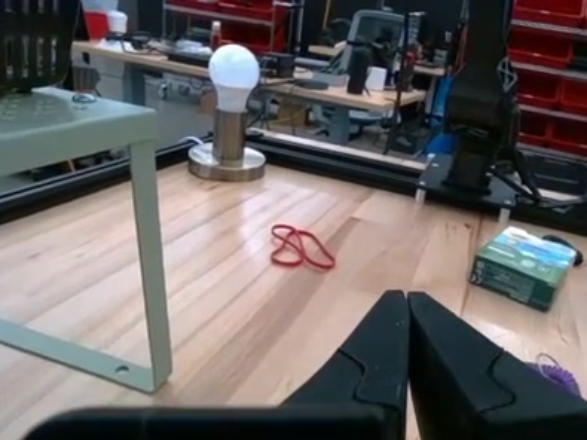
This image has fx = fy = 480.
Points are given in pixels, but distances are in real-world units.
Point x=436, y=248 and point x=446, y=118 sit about 190 mm from each other.
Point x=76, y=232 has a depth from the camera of 449 mm.
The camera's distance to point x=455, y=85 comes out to 554 mm.
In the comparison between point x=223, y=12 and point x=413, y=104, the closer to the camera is point x=413, y=104.
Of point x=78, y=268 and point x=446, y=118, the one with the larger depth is point x=446, y=118.
